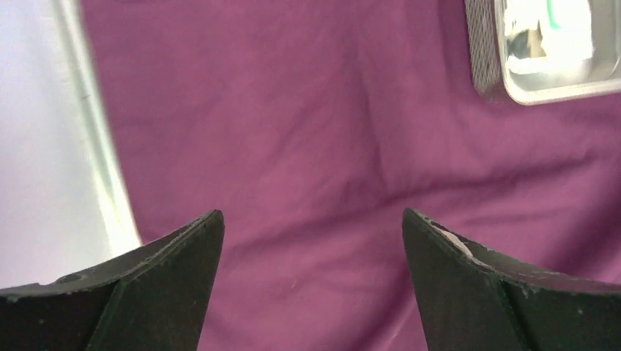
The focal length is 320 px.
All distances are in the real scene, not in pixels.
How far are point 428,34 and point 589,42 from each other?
165mm

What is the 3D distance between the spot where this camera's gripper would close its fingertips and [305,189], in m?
0.209

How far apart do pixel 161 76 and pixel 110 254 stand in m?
0.215

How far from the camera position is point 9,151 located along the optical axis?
1.014 ft

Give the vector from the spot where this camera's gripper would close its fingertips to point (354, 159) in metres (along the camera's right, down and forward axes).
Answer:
(0.046, -0.037, 0.206)

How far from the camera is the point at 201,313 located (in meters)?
0.119

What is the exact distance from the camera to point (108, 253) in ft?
1.207

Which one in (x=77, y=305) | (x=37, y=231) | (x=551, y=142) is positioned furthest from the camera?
(x=551, y=142)

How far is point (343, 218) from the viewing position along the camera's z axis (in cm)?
36.2

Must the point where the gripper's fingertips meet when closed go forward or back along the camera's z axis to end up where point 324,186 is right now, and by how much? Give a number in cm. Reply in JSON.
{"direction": "forward", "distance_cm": 20.9}

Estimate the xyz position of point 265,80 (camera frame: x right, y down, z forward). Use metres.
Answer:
(-0.055, -0.105, 0.347)

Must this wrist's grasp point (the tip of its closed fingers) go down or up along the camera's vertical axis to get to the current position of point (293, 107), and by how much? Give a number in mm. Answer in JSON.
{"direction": "up", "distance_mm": 95}

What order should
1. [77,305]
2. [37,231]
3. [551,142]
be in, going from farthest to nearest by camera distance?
1. [551,142]
2. [37,231]
3. [77,305]

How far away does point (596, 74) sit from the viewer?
333mm

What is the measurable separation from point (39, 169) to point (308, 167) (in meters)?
0.289

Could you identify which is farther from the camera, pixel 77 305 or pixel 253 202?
pixel 253 202

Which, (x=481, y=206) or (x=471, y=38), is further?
(x=481, y=206)

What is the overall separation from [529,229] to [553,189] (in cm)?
5.5

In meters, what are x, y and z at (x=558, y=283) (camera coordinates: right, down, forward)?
(0.050, 0.022, 0.065)

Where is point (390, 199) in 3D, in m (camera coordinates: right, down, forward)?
(0.085, 0.027, 0.360)

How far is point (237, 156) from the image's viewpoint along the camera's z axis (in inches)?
13.96

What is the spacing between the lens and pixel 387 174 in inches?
14.07

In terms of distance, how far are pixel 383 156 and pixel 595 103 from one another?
245mm

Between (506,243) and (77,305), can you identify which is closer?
(77,305)

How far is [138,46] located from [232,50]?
0.337 feet

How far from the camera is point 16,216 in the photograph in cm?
30.3

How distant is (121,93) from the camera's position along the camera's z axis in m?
0.348
